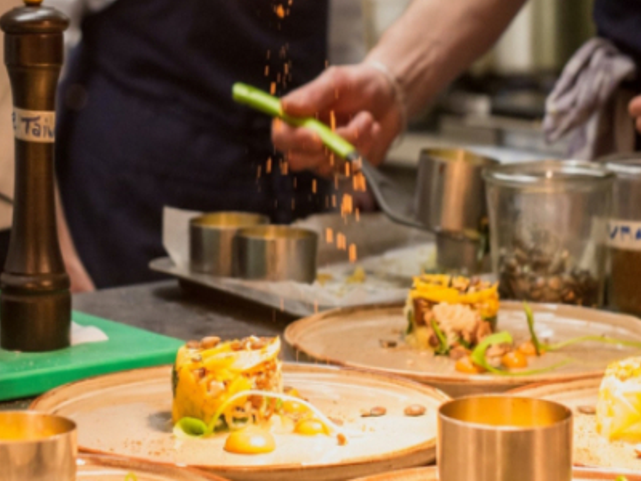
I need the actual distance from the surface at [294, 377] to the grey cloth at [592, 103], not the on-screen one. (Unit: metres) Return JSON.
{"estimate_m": 0.79}
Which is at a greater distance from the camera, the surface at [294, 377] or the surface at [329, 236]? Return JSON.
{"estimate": "surface at [329, 236]"}
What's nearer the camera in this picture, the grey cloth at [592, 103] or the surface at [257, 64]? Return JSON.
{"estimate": "grey cloth at [592, 103]"}
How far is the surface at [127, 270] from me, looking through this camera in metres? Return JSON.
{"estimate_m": 2.54}
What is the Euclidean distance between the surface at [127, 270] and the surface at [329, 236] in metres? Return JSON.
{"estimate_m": 0.58}
